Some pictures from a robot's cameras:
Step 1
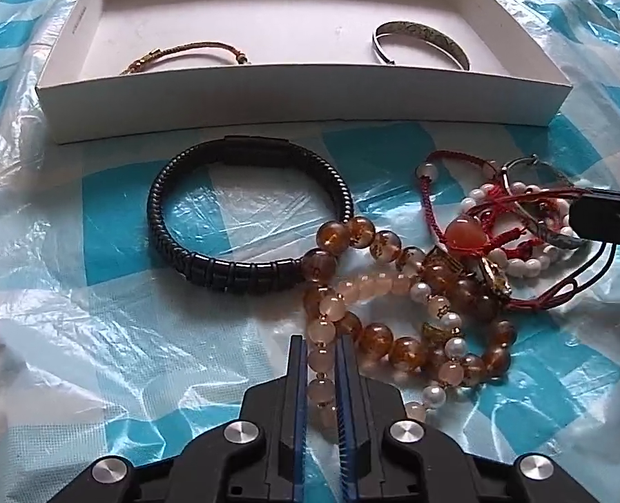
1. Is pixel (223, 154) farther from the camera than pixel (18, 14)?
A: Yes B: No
B
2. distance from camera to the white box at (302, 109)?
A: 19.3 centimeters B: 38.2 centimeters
A
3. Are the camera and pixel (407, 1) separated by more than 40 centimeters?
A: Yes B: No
B
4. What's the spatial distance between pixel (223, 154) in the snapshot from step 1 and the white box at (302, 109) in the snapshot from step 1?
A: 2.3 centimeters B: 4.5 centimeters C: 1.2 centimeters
B
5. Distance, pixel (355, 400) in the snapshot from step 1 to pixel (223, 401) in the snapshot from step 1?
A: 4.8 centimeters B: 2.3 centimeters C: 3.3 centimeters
A
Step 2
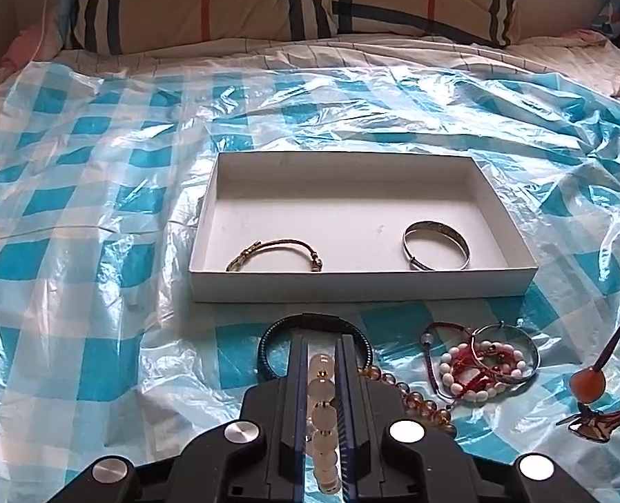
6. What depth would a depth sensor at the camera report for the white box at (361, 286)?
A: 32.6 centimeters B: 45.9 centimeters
A
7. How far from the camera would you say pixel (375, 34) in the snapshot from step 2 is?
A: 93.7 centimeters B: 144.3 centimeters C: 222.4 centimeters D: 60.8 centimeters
A
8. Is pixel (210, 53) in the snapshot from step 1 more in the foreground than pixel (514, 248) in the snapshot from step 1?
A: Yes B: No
B
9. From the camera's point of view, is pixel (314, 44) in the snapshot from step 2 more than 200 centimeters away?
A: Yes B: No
B
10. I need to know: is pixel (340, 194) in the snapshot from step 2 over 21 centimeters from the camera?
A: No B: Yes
B
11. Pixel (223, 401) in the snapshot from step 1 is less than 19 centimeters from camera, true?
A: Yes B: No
A
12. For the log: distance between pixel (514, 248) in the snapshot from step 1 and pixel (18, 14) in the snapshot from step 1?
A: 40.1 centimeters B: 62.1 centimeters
A
